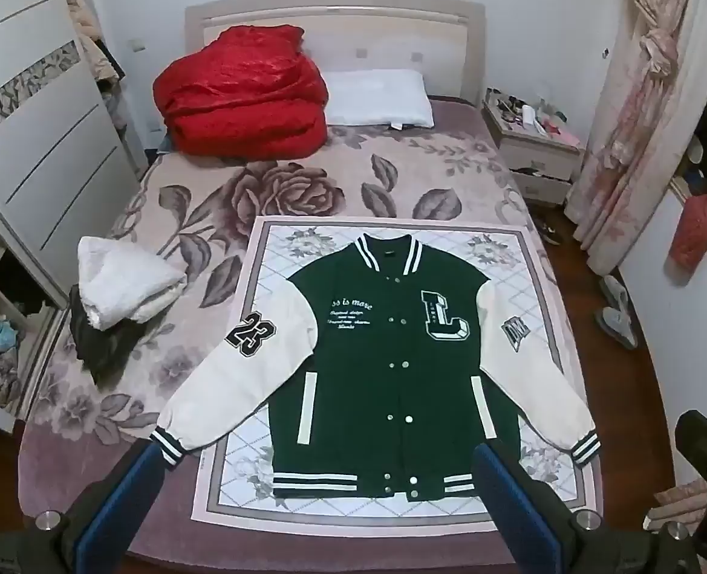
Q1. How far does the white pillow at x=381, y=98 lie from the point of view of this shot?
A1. ~1617mm

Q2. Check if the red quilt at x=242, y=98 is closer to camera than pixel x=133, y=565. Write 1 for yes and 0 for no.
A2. 0

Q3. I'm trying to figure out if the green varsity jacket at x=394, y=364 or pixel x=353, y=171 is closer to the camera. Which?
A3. the green varsity jacket at x=394, y=364

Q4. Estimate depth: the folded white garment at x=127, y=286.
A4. ~838mm

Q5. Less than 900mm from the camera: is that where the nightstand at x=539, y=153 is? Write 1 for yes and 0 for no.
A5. 0

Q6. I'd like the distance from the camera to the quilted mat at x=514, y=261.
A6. ~1143mm

